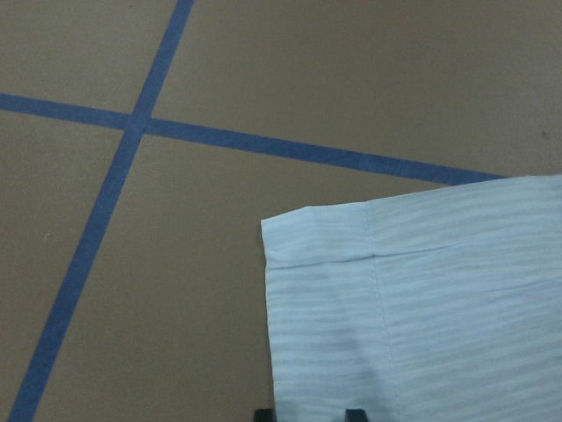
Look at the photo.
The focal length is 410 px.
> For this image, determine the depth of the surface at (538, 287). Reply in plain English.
Maybe 0.172 m.
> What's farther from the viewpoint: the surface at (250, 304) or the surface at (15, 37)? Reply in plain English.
That would be the surface at (15, 37).
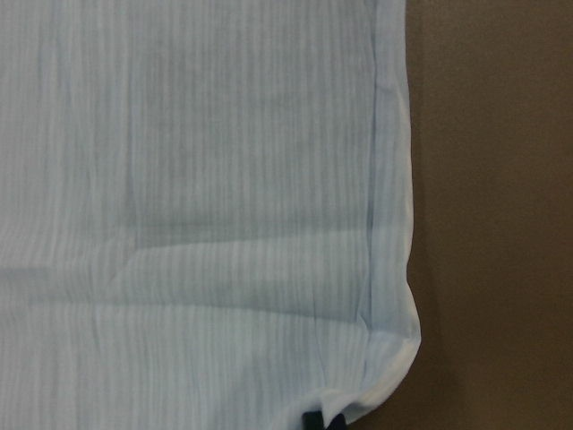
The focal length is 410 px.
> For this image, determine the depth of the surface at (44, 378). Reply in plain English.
Maybe 0.199 m.
